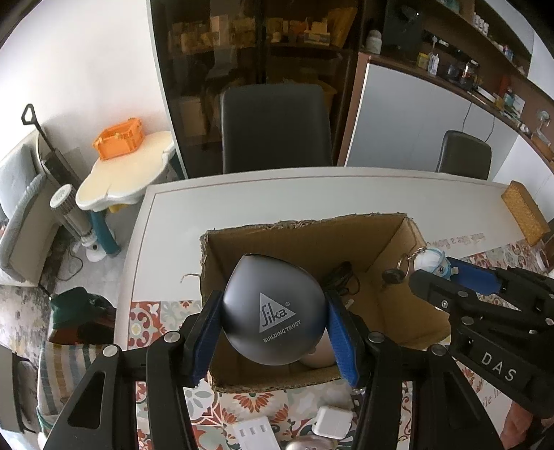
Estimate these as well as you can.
Tell me the distance between the camera and point 295,209. Answer in a sentence. It's roughly 437 millimetres from the lens.
Tell me the distance between the camera and point 218,138. Answer in a sentence. It's roughly 1043 millimetres from the lens.
Tell me the distance between the camera and point 308,420. Answer in a sentence. It's roughly 207 millimetres from the lens.
Tell me the distance between the camera and point 148,237. Answer in a sentence. It's roughly 387 millimetres from the lens.
Tell me the distance between the camera and point 415,273. Answer in a sentence. It's roughly 127 millimetres from the lens.
